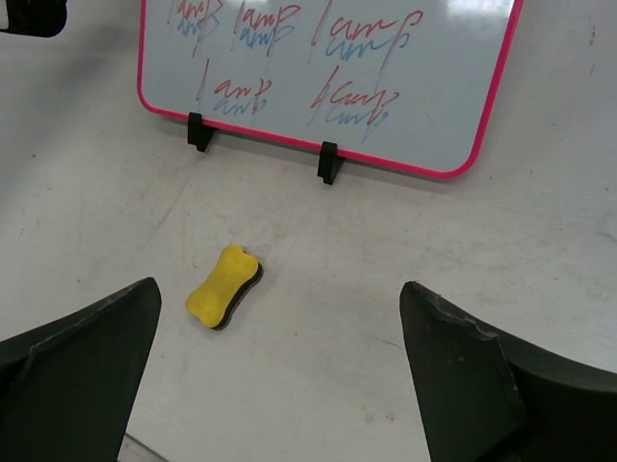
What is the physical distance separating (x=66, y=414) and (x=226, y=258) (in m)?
0.293

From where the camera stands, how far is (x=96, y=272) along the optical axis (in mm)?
441

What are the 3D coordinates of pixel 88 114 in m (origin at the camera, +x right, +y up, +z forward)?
(-0.278, 0.147, 0.543)

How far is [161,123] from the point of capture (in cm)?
49.8

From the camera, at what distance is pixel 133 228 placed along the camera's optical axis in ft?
1.474

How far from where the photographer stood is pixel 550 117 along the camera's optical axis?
37.1cm

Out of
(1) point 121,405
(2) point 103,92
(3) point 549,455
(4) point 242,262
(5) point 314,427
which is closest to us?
(3) point 549,455

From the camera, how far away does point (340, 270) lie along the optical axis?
0.368 m

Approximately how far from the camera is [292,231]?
15.59 inches

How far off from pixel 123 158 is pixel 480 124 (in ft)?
1.241

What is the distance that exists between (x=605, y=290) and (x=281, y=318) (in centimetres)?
24.1

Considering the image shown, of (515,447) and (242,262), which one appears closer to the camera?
(515,447)

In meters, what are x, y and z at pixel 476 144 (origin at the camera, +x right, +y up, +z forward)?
(0.126, 0.065, 0.330)

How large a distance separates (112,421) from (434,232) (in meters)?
0.296

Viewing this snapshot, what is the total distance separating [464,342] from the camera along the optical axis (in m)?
0.095

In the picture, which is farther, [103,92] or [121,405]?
[103,92]

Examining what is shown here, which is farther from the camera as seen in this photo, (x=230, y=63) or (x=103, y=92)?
(x=103, y=92)

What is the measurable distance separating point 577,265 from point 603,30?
22.2 centimetres

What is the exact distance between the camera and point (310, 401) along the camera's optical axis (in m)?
0.332

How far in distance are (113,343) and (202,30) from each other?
1.255 feet

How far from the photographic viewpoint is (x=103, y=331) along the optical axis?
106mm

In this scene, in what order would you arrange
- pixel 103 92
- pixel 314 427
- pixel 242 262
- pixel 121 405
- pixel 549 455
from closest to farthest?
pixel 549 455
pixel 121 405
pixel 314 427
pixel 242 262
pixel 103 92

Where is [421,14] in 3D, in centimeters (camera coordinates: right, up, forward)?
(8.4, 16.1, 32.8)
